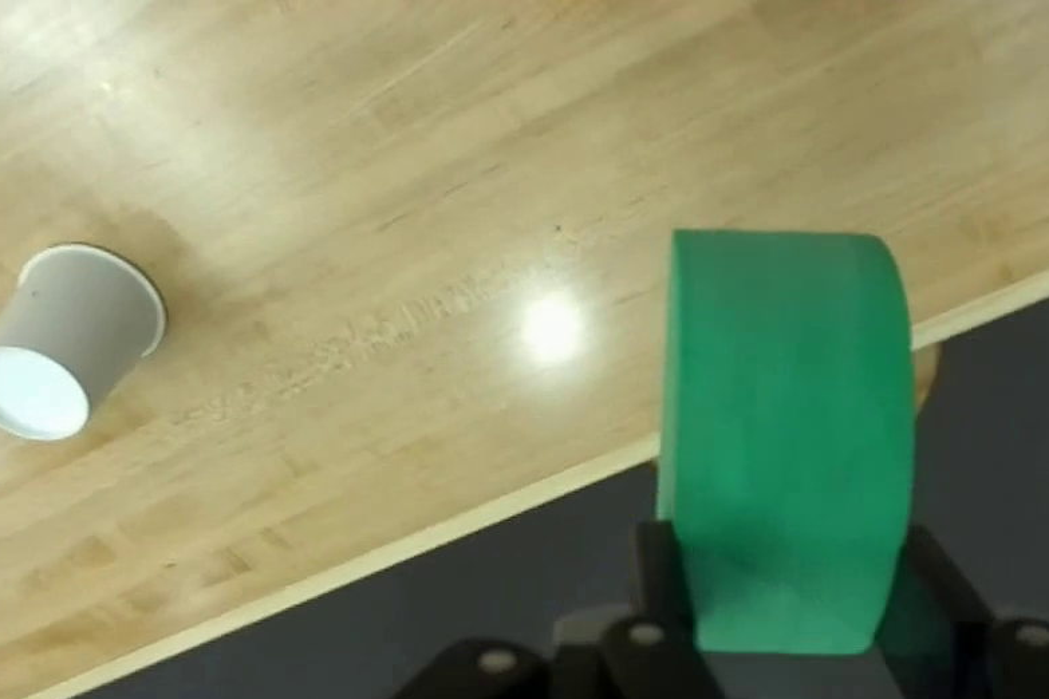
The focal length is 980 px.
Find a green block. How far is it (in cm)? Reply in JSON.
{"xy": [788, 419], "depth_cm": 15.5}
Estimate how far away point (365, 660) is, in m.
2.363
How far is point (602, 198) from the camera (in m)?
0.553
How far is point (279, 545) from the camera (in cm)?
72.3
